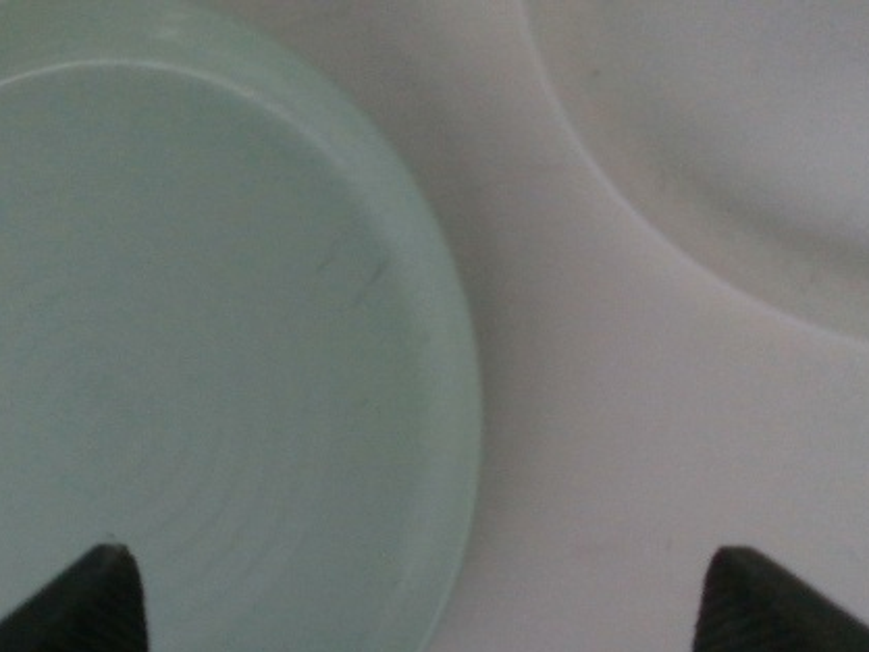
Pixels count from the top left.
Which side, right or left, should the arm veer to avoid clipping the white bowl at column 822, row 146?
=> left
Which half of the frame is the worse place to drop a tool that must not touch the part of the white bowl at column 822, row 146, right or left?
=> right
